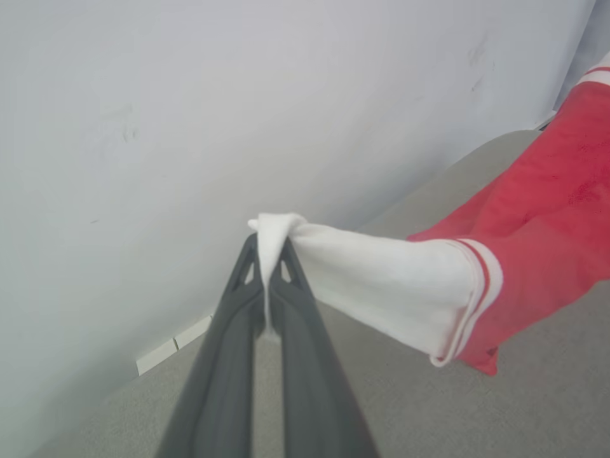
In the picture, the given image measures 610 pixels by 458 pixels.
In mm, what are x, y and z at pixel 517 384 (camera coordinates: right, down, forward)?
(232, 170, 350)

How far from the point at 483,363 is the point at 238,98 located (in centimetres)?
45.9

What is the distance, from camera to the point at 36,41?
11.55 inches

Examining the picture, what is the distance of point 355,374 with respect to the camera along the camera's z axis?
374mm

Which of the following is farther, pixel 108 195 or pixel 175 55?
pixel 108 195

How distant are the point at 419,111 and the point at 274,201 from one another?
0.34 m

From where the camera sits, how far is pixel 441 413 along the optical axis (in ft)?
1.11

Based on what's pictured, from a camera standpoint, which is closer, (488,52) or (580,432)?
(580,432)

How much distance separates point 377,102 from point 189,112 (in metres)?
0.33

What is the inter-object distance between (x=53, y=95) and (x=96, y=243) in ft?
0.75

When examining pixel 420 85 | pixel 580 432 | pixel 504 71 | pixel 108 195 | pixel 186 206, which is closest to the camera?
pixel 580 432

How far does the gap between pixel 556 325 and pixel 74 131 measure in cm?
64.4

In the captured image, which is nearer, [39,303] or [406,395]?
[406,395]

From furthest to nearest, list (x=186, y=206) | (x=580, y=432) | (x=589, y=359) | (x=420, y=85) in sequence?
1. (x=420, y=85)
2. (x=186, y=206)
3. (x=589, y=359)
4. (x=580, y=432)

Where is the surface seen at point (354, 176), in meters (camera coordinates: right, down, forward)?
(0.103, -0.110, 0.650)

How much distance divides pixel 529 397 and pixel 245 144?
0.48 m

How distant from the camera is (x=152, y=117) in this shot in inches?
15.66

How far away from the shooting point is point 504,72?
677 mm

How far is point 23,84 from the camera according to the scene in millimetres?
309

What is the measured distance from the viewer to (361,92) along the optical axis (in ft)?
1.75

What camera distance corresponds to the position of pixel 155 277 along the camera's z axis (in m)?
0.56

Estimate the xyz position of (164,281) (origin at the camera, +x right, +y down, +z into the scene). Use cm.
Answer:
(-27.0, 10.1, 57.9)

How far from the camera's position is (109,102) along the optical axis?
1.190 feet
